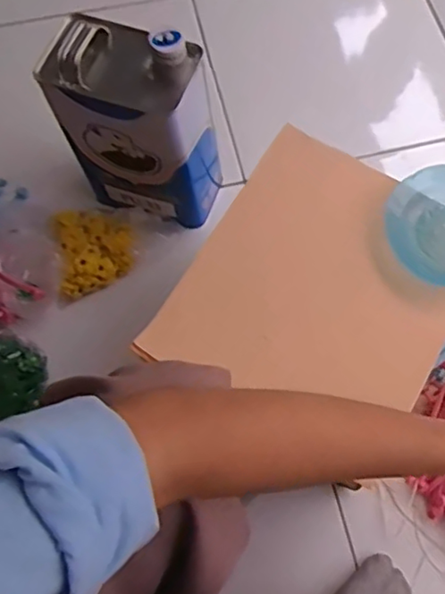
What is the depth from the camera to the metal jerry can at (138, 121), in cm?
73.5
